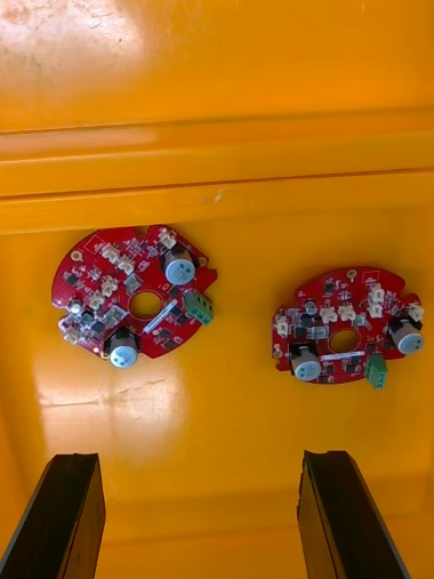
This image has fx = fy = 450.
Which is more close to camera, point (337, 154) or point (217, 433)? Point (337, 154).
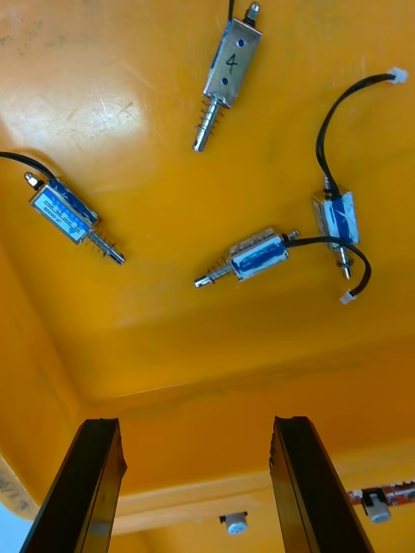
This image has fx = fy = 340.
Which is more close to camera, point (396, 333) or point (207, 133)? Point (207, 133).
